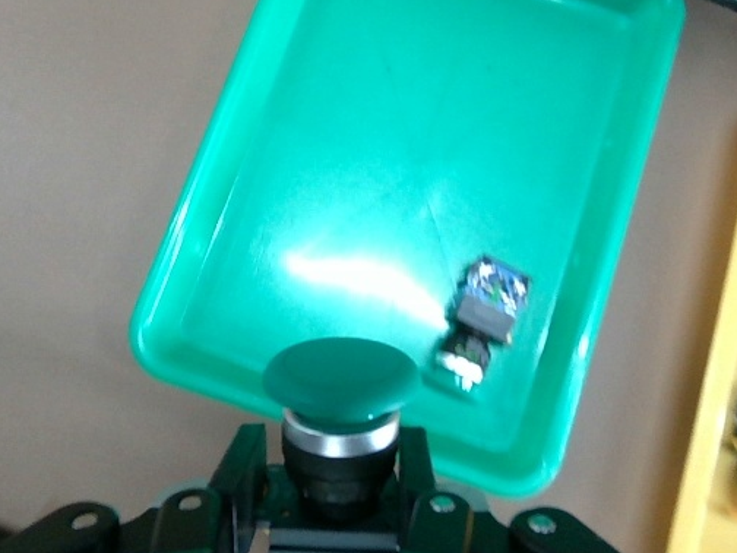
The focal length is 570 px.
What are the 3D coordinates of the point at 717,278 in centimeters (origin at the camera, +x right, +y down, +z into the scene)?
(21.9, 0.1, 35.2)

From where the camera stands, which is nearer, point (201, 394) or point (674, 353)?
point (201, 394)

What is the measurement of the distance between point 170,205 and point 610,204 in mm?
268

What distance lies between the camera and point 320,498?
5.05 inches

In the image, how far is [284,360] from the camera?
0.147 metres

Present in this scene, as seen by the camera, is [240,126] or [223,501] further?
[240,126]

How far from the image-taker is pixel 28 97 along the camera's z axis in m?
0.353

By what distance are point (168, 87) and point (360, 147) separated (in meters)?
0.128

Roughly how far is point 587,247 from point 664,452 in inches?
5.19

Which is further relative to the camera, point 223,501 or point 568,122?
point 568,122

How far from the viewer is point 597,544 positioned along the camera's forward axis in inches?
4.13

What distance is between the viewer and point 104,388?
13.26 inches

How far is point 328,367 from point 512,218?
0.239 m

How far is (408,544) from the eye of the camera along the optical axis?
10.2 cm

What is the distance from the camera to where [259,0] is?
332 mm

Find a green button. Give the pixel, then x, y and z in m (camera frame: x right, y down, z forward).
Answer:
(339, 386), at (-0.007, 0.025, 0.132)

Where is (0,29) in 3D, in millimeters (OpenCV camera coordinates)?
(-237, -159, 357)

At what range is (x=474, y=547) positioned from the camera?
4.29 inches
